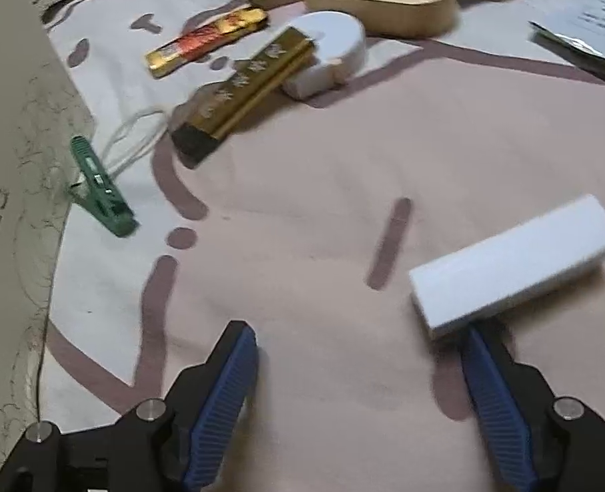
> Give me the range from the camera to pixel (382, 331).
12.5 centimeters
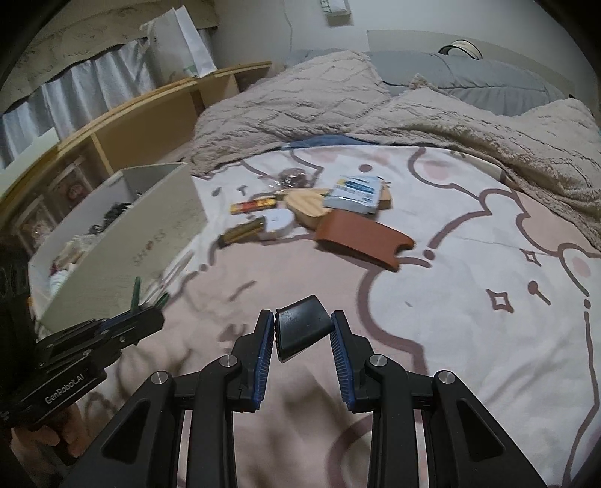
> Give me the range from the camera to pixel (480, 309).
16.3 centimeters
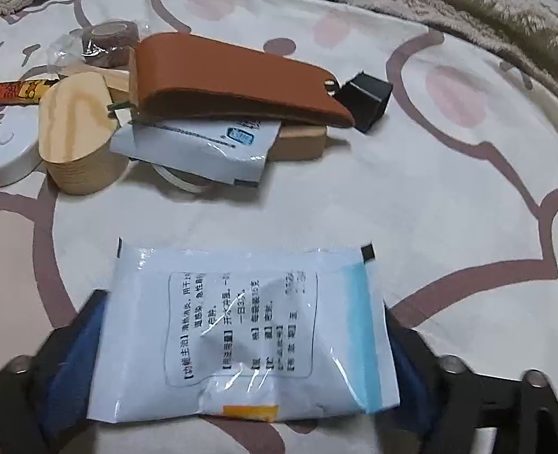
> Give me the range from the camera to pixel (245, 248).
12.8 centimeters
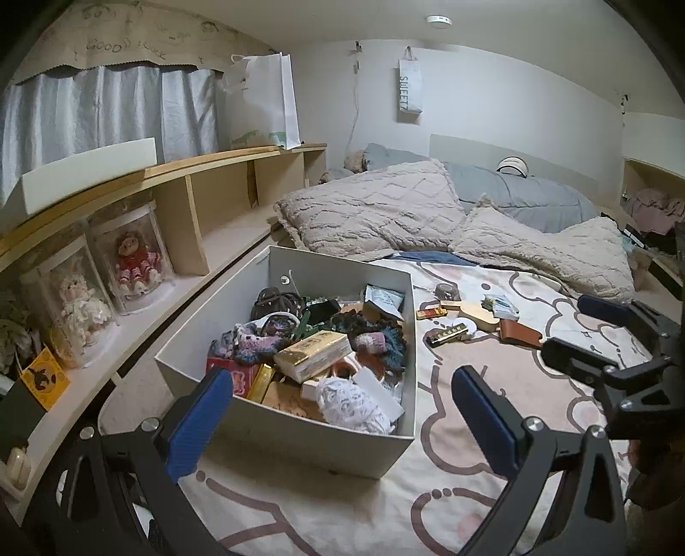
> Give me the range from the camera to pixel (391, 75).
99.5 centimeters
